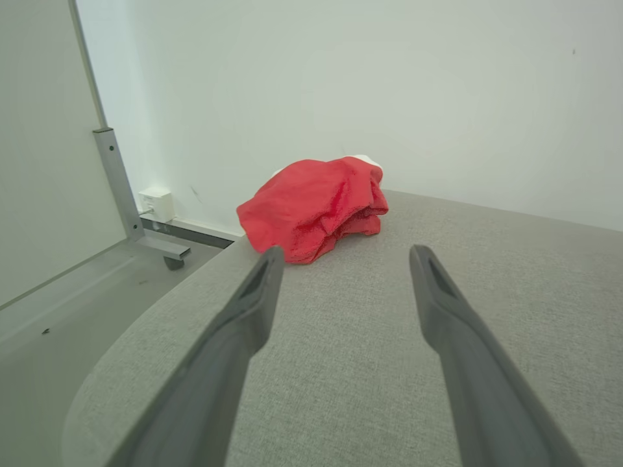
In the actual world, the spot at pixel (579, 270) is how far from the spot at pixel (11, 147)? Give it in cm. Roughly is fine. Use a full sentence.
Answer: From the spot at pixel (579, 270) to the spot at pixel (11, 147) it is 95 centimetres.
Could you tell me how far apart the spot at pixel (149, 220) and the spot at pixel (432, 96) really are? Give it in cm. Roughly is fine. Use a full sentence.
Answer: The spot at pixel (149, 220) and the spot at pixel (432, 96) sit about 91 centimetres from each other.
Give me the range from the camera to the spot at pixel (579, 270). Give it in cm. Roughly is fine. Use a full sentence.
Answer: The scene depth at the spot at pixel (579, 270) is 31 centimetres.
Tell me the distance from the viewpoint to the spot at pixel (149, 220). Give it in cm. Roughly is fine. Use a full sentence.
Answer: The camera sees the spot at pixel (149, 220) at a depth of 106 centimetres.
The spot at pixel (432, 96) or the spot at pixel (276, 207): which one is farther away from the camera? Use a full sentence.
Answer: Of the spot at pixel (432, 96) and the spot at pixel (276, 207), the one farther from the camera is the spot at pixel (432, 96).
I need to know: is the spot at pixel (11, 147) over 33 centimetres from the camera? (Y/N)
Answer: Y
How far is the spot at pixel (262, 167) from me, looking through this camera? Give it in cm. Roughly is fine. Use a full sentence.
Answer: The scene depth at the spot at pixel (262, 167) is 82 centimetres.
